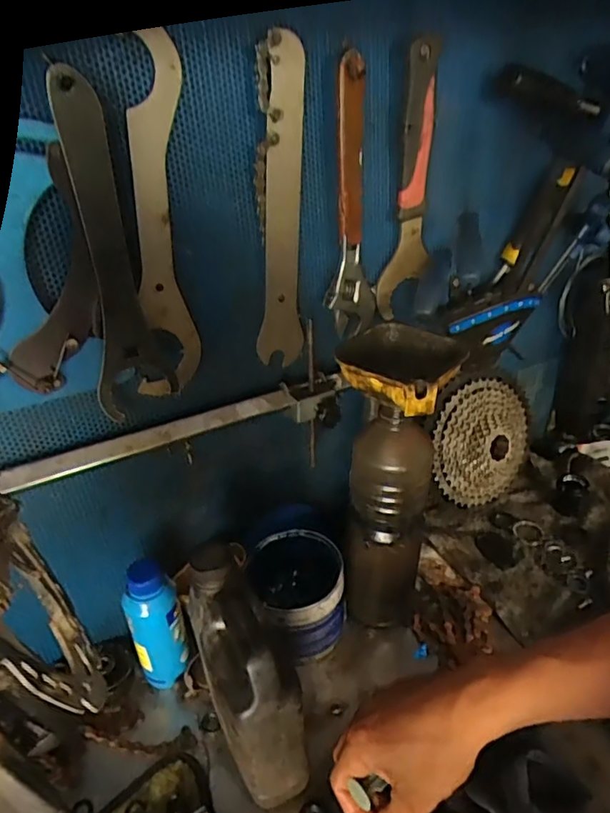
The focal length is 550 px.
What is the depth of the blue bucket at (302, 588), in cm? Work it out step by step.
Opposite edges: (298, 529), (298, 662)
Physical size across the view ≈ 14.2 cm
Size in pixels = 662 - 529 = 133 px
Distance = focal length × physical size / size in pixels = 550 × 14.2 / 133 = 58.7 cm
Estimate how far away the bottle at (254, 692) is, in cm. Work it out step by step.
Opposite edges: (206, 545), (291, 800)
Physical size across the view ≈ 21.8 cm
Size in pixels = √((291 - 206)² + (800 - 545)²) = 269 px
Distance = focal length × physical size / size in pixels = 550 × 21.8 / 269 = 44.6 cm
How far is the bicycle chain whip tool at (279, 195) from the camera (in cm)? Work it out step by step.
Opposite edges: (286, 29), (283, 366)
Physical size across the view ≈ 29.0 cm
Size in pixels = √((286 - 283)² + (366 - 29)²) = 337 px
Distance = focal length × physical size / size in pixels = 550 × 29.0 / 337 = 47.3 cm
